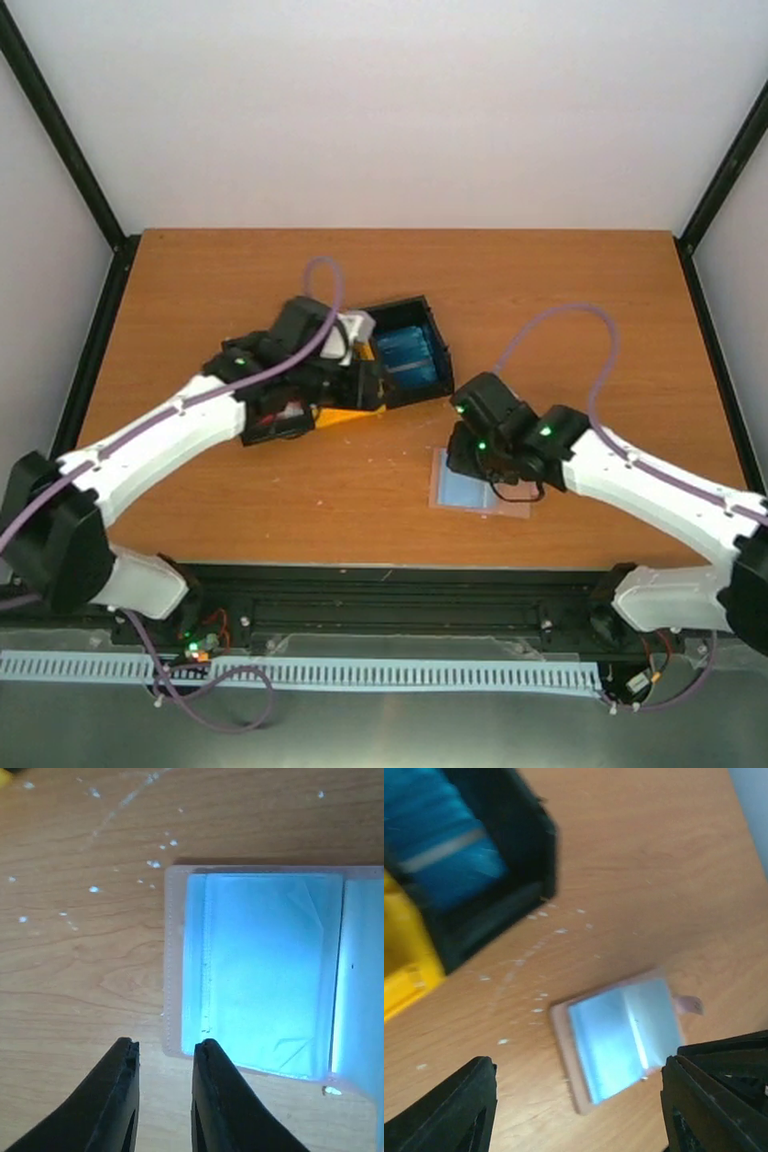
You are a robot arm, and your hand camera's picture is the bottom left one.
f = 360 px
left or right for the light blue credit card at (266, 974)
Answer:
Right, judging by the image.
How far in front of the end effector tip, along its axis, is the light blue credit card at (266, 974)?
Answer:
Roughly 0.071 metres.
